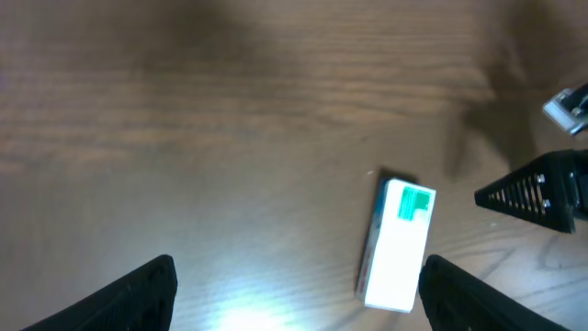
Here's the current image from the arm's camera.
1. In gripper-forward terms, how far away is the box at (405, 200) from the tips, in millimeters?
I'd say 181 mm.
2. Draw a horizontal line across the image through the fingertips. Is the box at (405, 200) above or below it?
In the image, the box at (405, 200) is above the fingertips.
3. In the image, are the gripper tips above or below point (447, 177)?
In the image, the gripper tips are below point (447, 177).
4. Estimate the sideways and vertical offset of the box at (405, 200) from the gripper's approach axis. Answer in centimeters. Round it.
Shift 11 cm to the right and 9 cm down.
